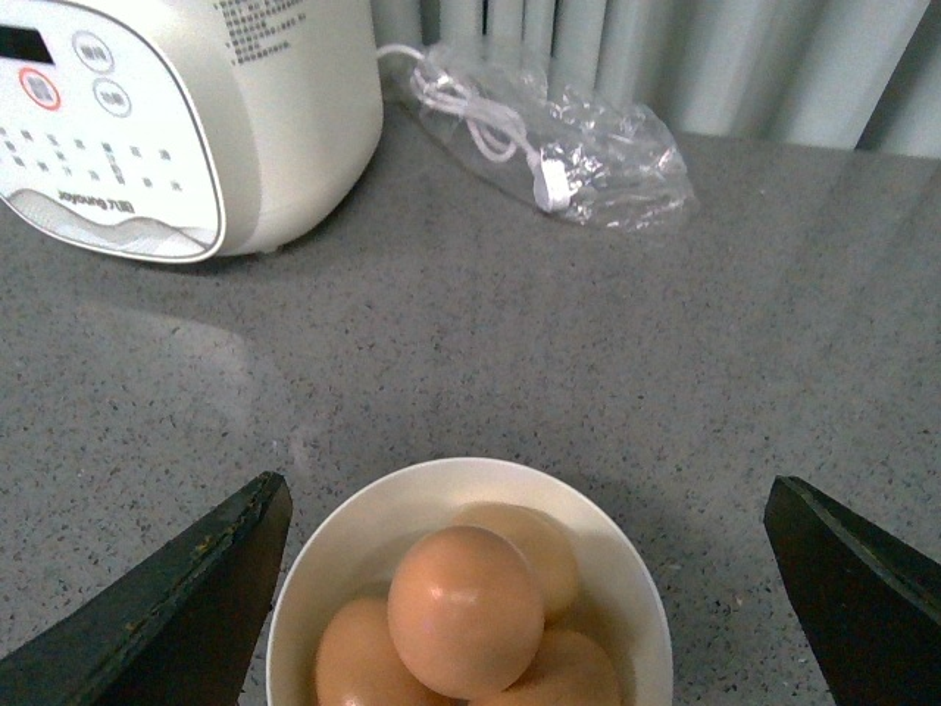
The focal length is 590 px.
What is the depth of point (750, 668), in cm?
20.9
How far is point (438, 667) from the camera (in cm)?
14.7
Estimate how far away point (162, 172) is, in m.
0.281
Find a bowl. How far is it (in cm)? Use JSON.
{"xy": [355, 550], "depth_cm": 20.1}
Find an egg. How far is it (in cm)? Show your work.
Location: (465, 599)
Edges: (388, 612), (543, 612)
Size in pixels = 543 - 388 = 155 px
Physical size ≈ 4.1 cm
Distance = focal length * physical size / size in pixels = 590 * 4.1 / 155 = 15.6 cm
